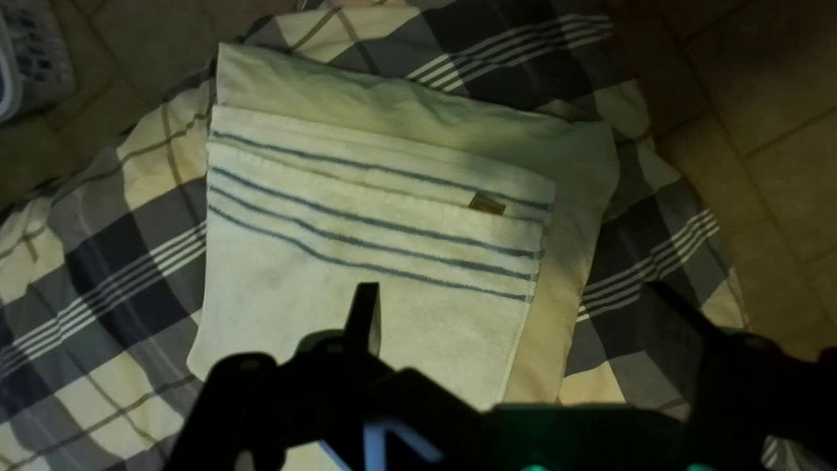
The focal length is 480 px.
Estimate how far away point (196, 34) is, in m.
1.268
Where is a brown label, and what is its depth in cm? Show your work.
Pixel: (484, 203)
Endpoints: (472, 200), (502, 212)
Size in pixels = sqrt((502 - 472)^2 + (212 - 200)^2) = 32 px
Actual size ≈ 3.1 cm
Depth = focal length * actual size / size in pixels = 480 * 3.1 / 32 = 46.5 cm
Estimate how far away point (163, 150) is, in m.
0.640
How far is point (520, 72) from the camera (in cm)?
53.4
